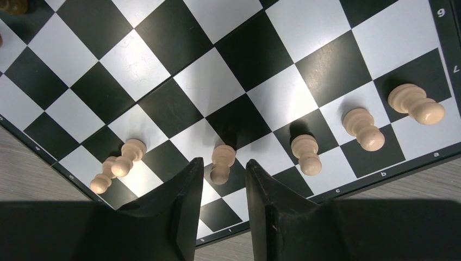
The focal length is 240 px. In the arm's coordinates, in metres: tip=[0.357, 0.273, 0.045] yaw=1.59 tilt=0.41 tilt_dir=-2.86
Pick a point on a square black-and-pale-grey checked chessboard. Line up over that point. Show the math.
Square black-and-pale-grey checked chessboard: at (183, 74)
Where the gripper would land: (222, 161)
Gap right in the picture ≈ -0.024 m
Gap up in the picture ≈ 0.051 m
Picture right, in the arm's axes = (cos(yaw), sin(yaw)) = (cos(1.59), sin(1.59)) = (-0.019, 1.000)
Picture up, in the arm's axes = (-sin(yaw), cos(yaw)) = (-1.000, -0.019)
Move = gap right · picture right + gap up · picture up = -0.024 · (-0.019, 1.000) + 0.051 · (-1.000, -0.019) = (-0.051, -0.025) m
Target = tip + move = (0.357, 0.273) + (-0.051, -0.025) = (0.306, 0.248) m
Length of the move = √((-0.051)² + (-0.025)²) = 0.057 m
Lined up before moving (within 0.02 m)? 0.057 ≥ 0.02, so no
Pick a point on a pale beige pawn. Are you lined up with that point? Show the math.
Pale beige pawn: at (409, 100)
Where the gripper would land: (222, 161)
Gap right in the picture ≈ 0.097 m
Gap up in the picture ≈ 0.044 m
Picture right, in the arm's axes = (cos(yaw), sin(yaw)) = (cos(1.59), sin(1.59)) = (-0.019, 1.000)
Picture up, in the arm's axes = (-sin(yaw), cos(yaw)) = (-1.000, -0.019)
Move = gap right · picture right + gap up · picture up = 0.097 · (-0.019, 1.000) + 0.044 · (-1.000, -0.019) = (-0.046, 0.096) m
Target = tip + move = (0.357, 0.273) + (-0.046, 0.096) = (0.311, 0.369) m
Length of the move = √((-0.046)² + 0.096²) = 0.106 m
Lined up (within 0.02 m)? 0.106 ≥ 0.02, so no
